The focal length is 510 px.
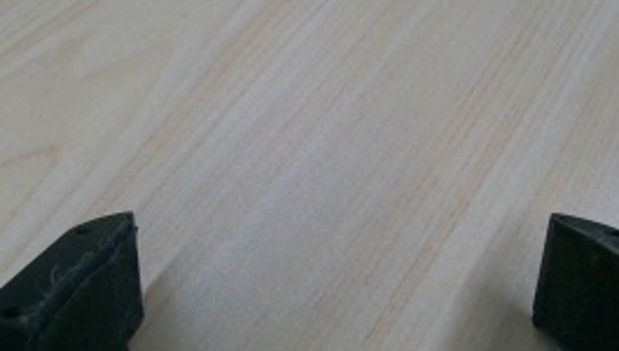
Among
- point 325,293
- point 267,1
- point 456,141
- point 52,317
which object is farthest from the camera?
point 267,1

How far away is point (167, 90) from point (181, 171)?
0.026 metres

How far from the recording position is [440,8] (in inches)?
5.92

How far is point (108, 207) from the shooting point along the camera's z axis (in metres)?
0.114

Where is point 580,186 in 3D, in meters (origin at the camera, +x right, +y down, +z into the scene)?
(0.063, 0.003, 0.120)

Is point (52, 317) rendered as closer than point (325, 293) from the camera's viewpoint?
Yes

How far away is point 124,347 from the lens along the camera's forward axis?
0.084m

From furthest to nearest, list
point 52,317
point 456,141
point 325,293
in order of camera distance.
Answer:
point 456,141 > point 325,293 > point 52,317

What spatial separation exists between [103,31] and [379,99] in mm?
79

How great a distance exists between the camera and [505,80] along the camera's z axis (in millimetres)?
136

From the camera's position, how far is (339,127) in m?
0.127

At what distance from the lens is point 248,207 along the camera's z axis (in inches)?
4.53

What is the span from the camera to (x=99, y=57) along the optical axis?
137mm

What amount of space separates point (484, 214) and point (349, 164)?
3.3cm

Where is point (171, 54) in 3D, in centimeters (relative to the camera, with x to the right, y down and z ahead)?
(-3.7, -3.2, 13.8)

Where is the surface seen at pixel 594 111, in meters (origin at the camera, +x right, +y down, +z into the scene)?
(0.072, -0.016, 0.132)

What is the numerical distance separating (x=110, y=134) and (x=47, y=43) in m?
0.038

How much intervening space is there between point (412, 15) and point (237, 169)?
70mm

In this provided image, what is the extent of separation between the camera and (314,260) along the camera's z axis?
0.109 metres

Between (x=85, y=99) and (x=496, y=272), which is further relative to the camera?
(x=85, y=99)

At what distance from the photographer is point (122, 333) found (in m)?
0.080

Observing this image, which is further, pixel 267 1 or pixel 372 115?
pixel 267 1

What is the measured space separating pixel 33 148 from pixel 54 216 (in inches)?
0.81
